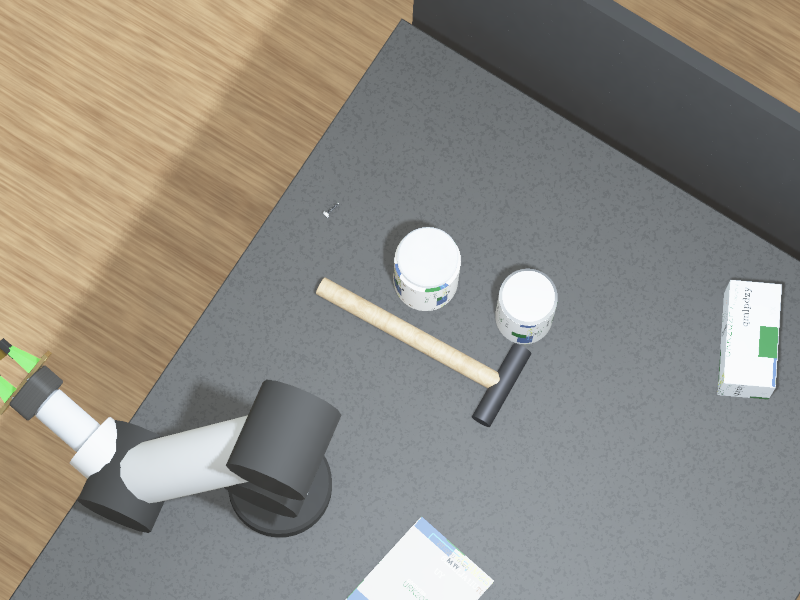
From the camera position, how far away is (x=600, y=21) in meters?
3.852

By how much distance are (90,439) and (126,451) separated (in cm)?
4.8

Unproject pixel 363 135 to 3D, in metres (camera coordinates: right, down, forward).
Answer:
(-0.048, -0.215, 4.092)

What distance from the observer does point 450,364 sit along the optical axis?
3.997m

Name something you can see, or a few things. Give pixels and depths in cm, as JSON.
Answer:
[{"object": "can", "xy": [526, 306], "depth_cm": 392.5}, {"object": "box", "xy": [749, 339], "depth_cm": 395.9}]

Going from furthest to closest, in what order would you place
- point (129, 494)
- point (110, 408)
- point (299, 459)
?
point (110, 408), point (129, 494), point (299, 459)

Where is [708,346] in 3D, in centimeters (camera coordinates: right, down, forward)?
(39.8, 6.0, 402.9)

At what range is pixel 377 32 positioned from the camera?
16.246 ft

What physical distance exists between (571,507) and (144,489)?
1.800 feet

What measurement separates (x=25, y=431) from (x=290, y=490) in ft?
4.038

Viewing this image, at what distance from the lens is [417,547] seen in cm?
394.8

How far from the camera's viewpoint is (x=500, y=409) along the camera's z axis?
400.4cm

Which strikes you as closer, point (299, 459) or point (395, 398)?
point (299, 459)

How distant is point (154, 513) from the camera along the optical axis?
12.780 ft

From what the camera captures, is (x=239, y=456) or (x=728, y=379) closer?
(x=239, y=456)

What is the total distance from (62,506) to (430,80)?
41.05 inches

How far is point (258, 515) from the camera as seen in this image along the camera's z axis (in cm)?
393.0

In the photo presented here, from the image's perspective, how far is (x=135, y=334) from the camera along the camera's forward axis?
15.830ft
